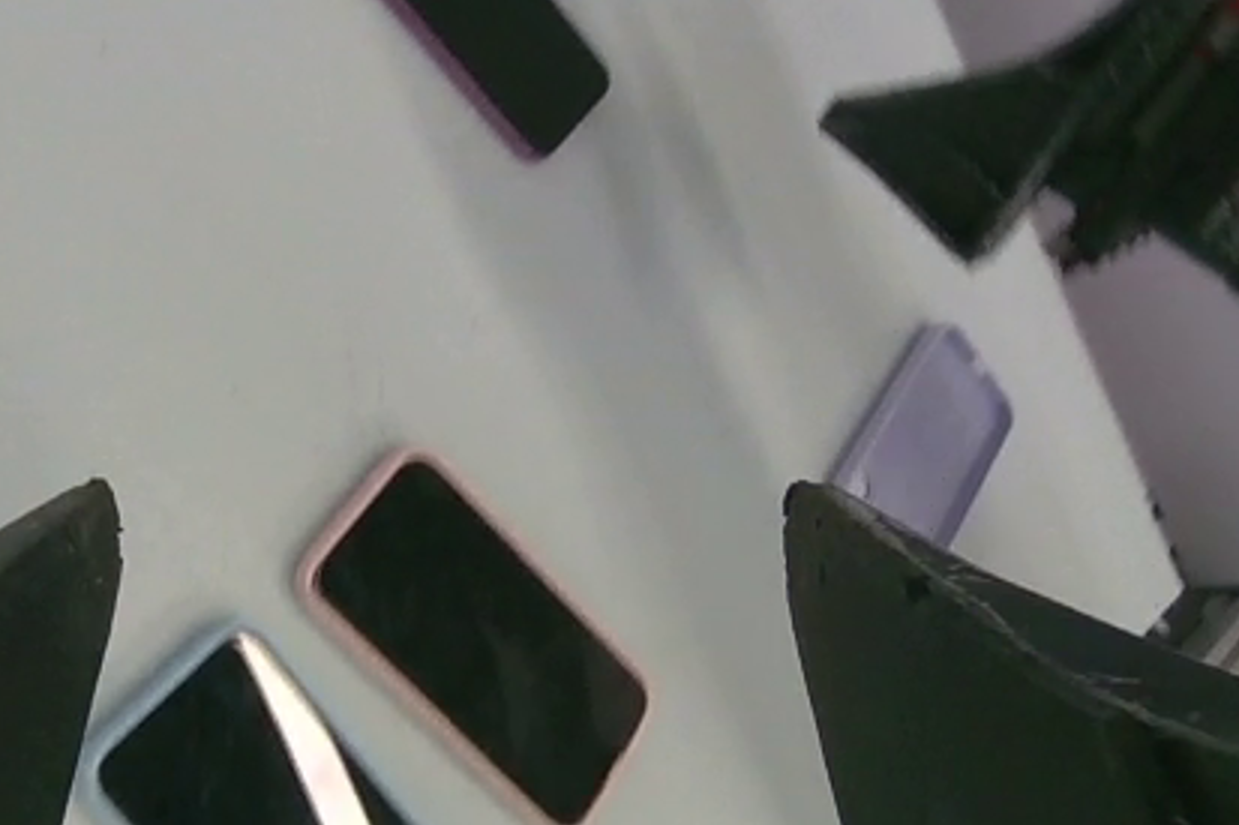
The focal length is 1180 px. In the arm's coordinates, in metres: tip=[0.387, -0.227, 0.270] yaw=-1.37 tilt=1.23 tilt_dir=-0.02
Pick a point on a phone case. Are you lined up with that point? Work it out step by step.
Phone case: at (325, 616)
Going straight down, the gripper lands at: (29, 633)
Offset right in the image ≈ 0.097 m
Offset up in the image ≈ 0.008 m
Image right, in the arm's axes = (cos(yaw), sin(yaw)) = (cos(-1.37), sin(-1.37)) = (0.199, -0.980)
Image up, in the arm's axes = (-sin(yaw), cos(yaw)) = (0.980, 0.199)
Move = offset right × image right + offset up × image up = 0.097 × (0.199, -0.980) + 0.008 × (0.980, 0.199) = (0.027, -0.093) m
Target = tip + move = (0.387, -0.227) + (0.027, -0.093) = (0.414, -0.320) m
Length of the move = √(0.027² + (-0.093)²) = 0.097 m
Lined up (within 0.02 m)? 0.097 ≥ 0.02, so no
